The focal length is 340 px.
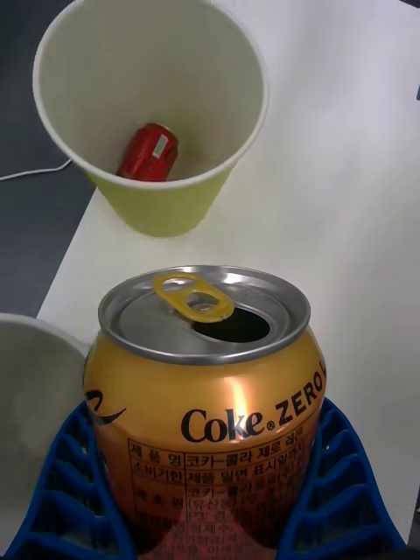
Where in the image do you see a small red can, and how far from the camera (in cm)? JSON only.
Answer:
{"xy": [146, 151], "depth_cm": 47.1}

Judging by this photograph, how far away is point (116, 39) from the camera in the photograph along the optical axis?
361 millimetres

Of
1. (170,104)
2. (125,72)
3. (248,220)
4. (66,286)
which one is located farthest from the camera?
(248,220)

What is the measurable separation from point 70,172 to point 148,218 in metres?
1.059

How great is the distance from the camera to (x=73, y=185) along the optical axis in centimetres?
128.7

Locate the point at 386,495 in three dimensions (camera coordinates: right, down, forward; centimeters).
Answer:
(25.7, 30.9, 49.2)

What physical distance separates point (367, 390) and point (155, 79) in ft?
1.715

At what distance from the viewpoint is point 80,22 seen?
0.323 meters

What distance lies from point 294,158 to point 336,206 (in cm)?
10.6

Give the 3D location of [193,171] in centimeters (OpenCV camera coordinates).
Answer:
(-2.3, -17.3, 53.6)

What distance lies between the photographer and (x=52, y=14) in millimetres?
1435

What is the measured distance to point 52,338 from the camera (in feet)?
0.875

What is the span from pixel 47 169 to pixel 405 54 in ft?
3.891

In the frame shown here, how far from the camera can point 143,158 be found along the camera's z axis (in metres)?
0.471

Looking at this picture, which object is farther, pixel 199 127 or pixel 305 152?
pixel 305 152

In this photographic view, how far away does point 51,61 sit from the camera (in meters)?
0.313

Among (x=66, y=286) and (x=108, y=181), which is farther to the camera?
(x=66, y=286)

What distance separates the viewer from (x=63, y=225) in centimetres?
125.9
